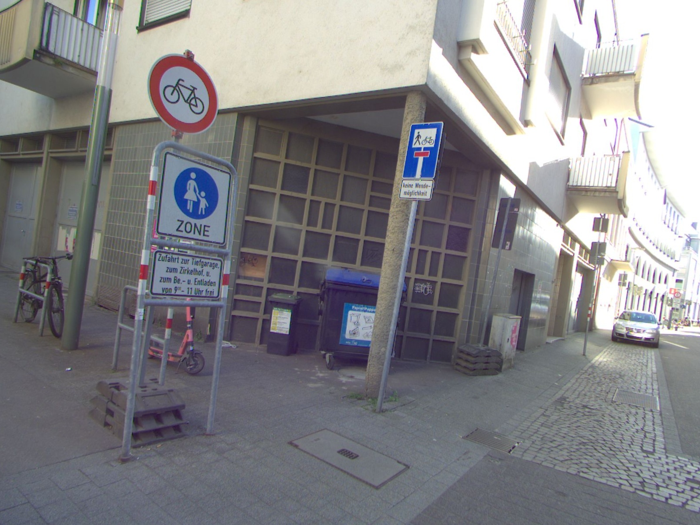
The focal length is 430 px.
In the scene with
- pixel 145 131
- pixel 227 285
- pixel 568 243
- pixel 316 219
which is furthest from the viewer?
pixel 568 243

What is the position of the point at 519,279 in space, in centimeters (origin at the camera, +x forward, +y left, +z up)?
(1084, -438, -43)

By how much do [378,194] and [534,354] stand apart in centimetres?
607

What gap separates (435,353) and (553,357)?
4.75 metres

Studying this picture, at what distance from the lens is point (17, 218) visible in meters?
13.4

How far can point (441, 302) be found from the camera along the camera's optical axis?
7.77 metres

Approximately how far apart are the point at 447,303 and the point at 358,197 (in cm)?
245

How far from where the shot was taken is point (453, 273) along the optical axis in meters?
7.72

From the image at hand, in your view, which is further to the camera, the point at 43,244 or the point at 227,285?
the point at 43,244

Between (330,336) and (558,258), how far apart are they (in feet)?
30.9

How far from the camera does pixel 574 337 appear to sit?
17142 mm

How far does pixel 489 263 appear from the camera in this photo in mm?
7740

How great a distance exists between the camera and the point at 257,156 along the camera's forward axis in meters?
7.20

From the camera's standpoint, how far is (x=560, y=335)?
50.0 feet

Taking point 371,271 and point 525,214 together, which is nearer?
point 371,271

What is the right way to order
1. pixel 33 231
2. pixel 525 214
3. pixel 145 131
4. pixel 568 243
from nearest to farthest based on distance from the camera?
pixel 145 131
pixel 525 214
pixel 33 231
pixel 568 243

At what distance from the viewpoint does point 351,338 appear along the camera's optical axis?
20.8 feet

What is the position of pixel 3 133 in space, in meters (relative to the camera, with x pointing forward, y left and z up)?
(13.18, 9.91, 3.56)

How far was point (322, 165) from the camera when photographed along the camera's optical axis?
742cm

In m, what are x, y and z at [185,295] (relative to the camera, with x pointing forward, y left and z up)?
(3.32, 1.23, -0.24)

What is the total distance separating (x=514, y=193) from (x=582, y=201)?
540 cm

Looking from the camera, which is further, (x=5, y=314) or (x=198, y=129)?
(x=5, y=314)

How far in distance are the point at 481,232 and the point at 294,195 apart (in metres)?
3.39
